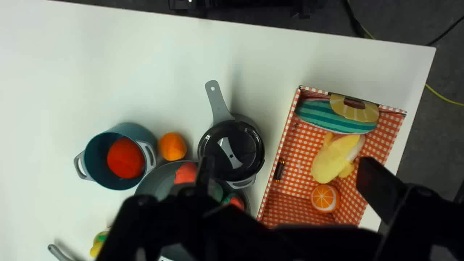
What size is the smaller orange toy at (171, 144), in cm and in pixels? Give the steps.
Real size ≈ 5.4 cm
Edge pixels: (167, 133), (177, 159)
Size in pixels = √((177 − 167)² + (159 − 133)²) = 28 px
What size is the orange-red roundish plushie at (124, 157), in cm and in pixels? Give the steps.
Real size ≈ 7.5 cm
Edge pixels: (116, 141), (134, 177)
Size in pixels = √((134 − 116)² + (177 − 141)²) = 40 px
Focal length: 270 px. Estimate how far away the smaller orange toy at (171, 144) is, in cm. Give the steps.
Depth = focal length × real size ÷ size in pixels = 270 × 5.4 ÷ 28 = 52.1 cm
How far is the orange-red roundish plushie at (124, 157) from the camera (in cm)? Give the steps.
Depth = focal length × real size ÷ size in pixels = 270 × 7.5 ÷ 40 = 50.6 cm
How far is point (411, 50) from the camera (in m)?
0.486
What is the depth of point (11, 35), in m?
0.498
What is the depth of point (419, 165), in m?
1.368
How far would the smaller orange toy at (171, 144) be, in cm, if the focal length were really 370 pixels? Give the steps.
Depth = focal length × real size ÷ size in pixels = 370 × 5.4 ÷ 28 = 71.4 cm
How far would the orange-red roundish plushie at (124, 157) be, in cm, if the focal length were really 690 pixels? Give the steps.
Depth = focal length × real size ÷ size in pixels = 690 × 7.5 ÷ 40 = 129.4 cm
